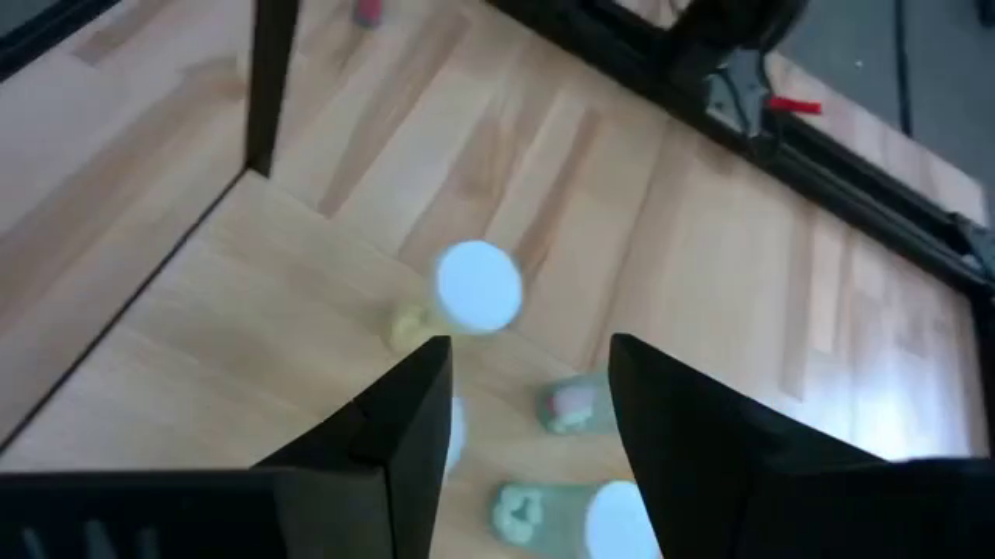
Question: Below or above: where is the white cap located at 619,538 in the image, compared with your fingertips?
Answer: Below.

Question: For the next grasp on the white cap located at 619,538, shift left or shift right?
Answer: Right.

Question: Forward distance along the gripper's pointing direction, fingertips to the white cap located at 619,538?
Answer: ~5.7 centimetres.

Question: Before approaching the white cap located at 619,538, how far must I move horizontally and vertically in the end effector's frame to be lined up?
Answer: Right: 4.1 centimetres, down: 11.5 centimetres.

